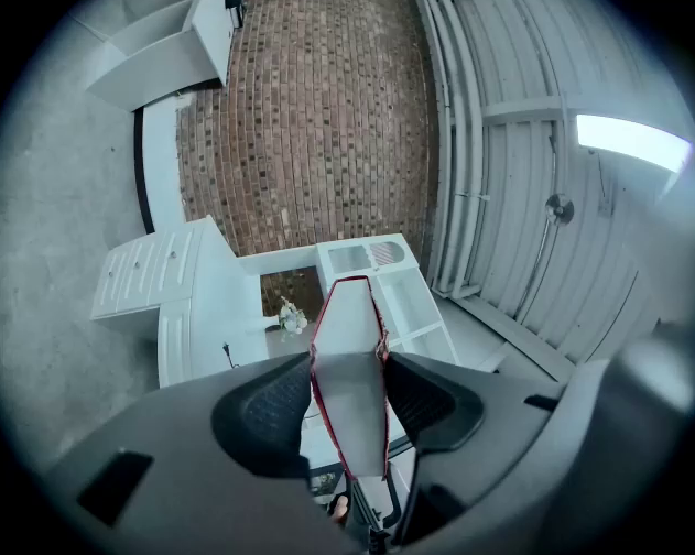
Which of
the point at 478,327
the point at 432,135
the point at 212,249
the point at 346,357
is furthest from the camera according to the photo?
the point at 478,327

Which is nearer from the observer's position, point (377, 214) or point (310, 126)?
point (310, 126)

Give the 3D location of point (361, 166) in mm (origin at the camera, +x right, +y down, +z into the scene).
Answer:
(115, -893, 1192)

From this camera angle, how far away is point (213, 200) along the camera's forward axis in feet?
3.168

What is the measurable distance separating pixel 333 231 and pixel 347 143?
0.720m

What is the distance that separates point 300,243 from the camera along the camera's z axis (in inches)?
51.80

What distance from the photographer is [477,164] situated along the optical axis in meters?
1.017

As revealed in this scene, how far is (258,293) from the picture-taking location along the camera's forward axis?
112.3 centimetres

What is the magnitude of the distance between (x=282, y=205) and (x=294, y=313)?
0.798 m

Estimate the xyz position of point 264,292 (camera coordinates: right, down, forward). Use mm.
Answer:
(-719, 133, 1370)

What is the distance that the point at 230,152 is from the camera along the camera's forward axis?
0.861m

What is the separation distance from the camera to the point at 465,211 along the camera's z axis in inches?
51.71

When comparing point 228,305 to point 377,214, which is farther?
point 377,214

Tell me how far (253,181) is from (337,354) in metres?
1.353

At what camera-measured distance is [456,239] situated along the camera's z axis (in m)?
1.428

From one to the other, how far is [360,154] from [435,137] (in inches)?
34.18

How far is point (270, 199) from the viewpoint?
3.620 feet

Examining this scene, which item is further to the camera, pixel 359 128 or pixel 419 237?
pixel 419 237

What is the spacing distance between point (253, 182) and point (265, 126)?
16.71 inches

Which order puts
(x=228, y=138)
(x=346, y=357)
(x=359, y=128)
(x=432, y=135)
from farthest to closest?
(x=432, y=135)
(x=359, y=128)
(x=228, y=138)
(x=346, y=357)

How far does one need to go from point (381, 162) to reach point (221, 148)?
124.2 centimetres

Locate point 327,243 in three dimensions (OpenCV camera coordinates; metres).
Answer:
(-0.133, -0.226, 1.103)

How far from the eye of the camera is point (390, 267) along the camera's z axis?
1101mm
